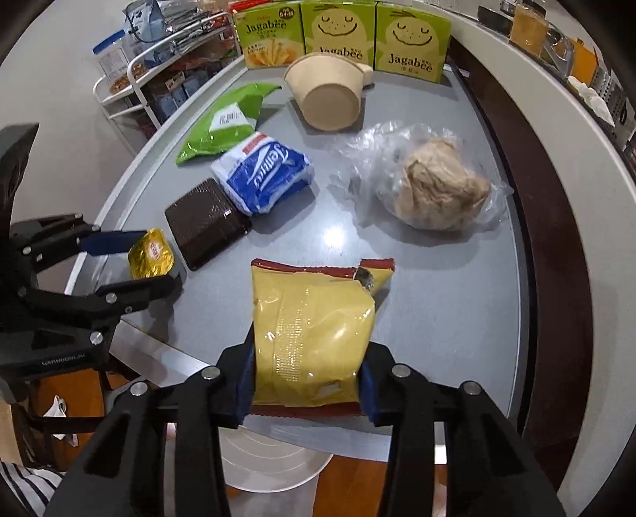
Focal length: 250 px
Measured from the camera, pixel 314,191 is 17.5 cm away.
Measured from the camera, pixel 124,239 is 14.7 cm away.
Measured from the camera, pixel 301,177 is 15.3 cm away.
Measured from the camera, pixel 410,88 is 23.6 cm away.
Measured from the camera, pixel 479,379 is 11.0 cm away.
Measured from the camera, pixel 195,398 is 6.2 cm away.
